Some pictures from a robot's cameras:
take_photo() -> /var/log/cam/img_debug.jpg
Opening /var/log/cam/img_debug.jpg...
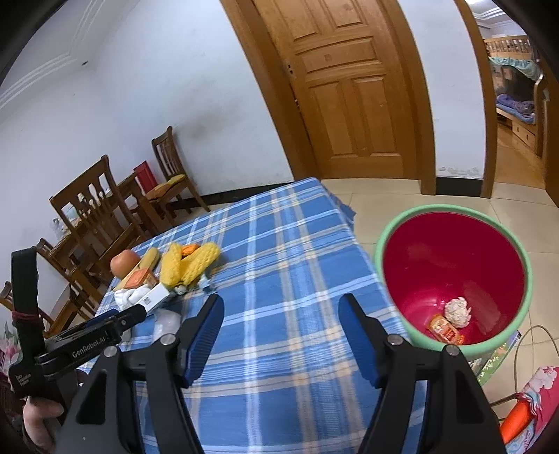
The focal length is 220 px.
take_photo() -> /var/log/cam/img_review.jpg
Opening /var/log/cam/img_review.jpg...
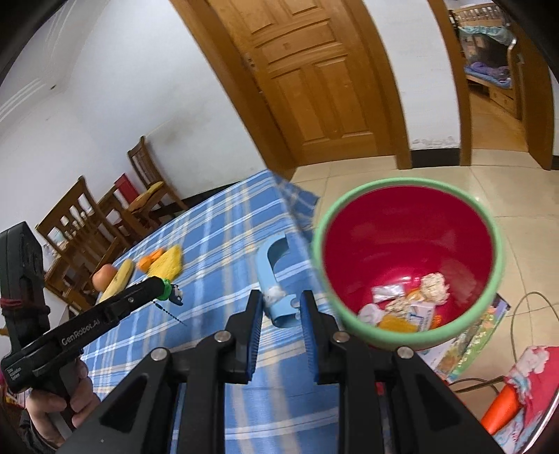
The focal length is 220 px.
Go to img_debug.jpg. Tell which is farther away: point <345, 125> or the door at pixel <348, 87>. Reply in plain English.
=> I'd go with point <345, 125>.
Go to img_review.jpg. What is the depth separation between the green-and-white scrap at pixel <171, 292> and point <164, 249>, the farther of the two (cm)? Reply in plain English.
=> Point <164, 249> is 23.2 cm farther back.
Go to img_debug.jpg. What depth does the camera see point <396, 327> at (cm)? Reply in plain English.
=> 16.3 cm, roughly.
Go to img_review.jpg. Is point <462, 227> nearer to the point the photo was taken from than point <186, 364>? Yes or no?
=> No
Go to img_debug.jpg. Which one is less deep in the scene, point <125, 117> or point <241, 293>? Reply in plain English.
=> Going with point <241, 293>.
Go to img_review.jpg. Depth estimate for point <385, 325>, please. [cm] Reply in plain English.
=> Roughly 31.7 cm.
